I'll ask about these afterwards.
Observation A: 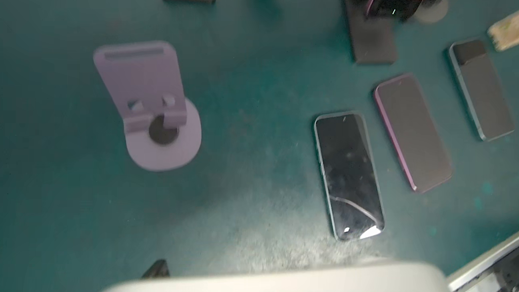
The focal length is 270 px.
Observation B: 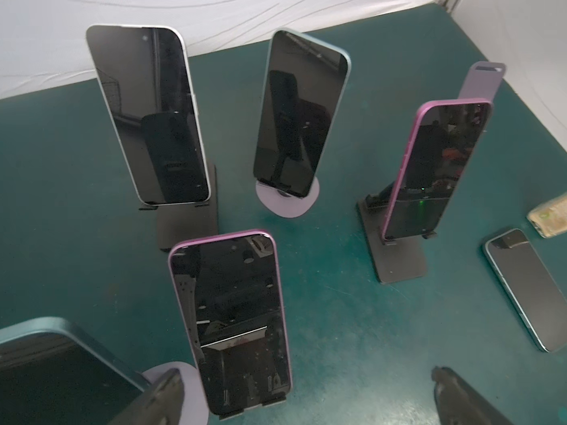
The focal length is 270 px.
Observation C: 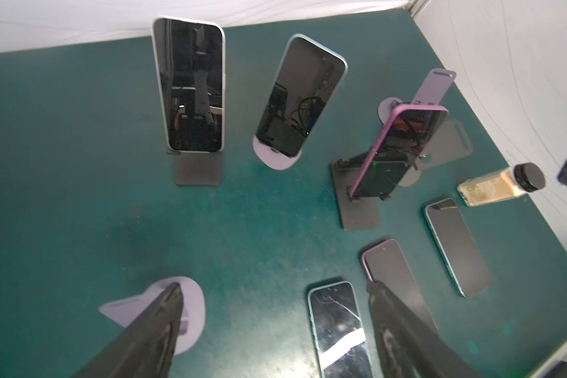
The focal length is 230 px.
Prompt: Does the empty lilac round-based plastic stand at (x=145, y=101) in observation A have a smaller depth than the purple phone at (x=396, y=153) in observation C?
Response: yes

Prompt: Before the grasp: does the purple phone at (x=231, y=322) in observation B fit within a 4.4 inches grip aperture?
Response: yes

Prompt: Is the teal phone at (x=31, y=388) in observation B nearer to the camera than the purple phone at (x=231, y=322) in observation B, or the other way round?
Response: the teal phone

